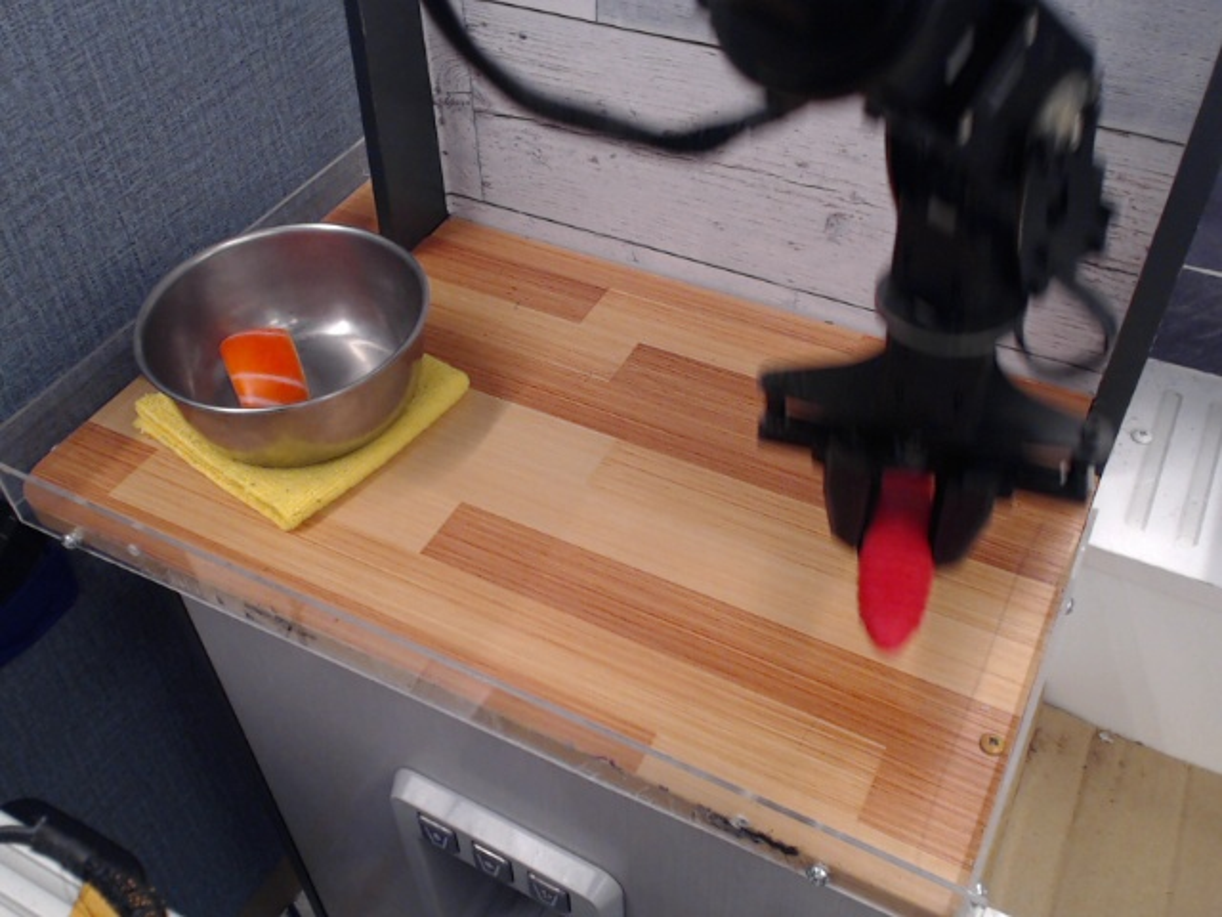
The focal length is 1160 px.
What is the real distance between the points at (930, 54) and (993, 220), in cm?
7.1
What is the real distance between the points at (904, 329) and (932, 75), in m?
0.093
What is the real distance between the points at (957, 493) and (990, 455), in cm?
1.5
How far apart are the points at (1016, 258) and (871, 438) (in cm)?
9.6
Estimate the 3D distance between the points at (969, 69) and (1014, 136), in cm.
2.6
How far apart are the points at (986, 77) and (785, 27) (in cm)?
5.4
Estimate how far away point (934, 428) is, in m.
0.345
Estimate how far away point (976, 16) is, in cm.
23.1
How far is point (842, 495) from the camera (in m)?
0.376
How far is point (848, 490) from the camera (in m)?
0.373
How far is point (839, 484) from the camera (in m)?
0.373
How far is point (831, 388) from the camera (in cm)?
35.9
